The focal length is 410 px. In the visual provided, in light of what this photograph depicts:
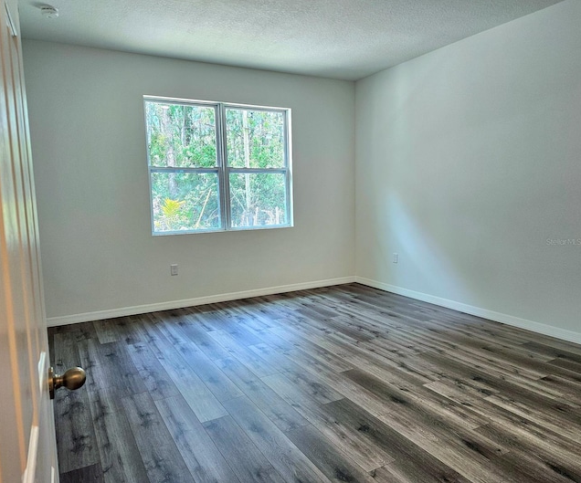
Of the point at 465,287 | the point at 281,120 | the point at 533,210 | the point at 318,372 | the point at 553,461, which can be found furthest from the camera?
the point at 281,120

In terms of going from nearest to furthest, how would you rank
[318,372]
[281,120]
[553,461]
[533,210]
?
1. [553,461]
2. [318,372]
3. [533,210]
4. [281,120]

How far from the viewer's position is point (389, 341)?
3447 millimetres

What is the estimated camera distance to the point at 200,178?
182 inches

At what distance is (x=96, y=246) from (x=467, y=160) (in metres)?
3.81

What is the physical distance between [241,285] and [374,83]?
3021 millimetres

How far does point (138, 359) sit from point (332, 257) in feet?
10.0

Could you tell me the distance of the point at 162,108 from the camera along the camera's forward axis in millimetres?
4394

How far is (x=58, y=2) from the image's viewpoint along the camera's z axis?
298 cm

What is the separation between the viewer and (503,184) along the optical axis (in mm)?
3744

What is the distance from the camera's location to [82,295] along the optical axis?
4.07 metres

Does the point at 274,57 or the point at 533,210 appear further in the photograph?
the point at 274,57

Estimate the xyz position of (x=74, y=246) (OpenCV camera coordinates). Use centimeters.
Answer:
(-212, 5, 399)

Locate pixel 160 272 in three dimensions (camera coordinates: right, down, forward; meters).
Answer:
(-1.42, 0.34, 4.43)

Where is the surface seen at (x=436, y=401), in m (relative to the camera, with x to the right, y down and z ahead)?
(0.87, 0.95, 2.43)

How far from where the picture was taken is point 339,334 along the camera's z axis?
362cm

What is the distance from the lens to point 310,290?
17.3 feet

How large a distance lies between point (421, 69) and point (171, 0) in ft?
8.97

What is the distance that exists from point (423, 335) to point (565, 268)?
4.17 ft

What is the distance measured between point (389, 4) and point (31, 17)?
2.82 m

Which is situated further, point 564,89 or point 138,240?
point 138,240

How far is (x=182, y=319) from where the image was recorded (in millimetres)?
4148
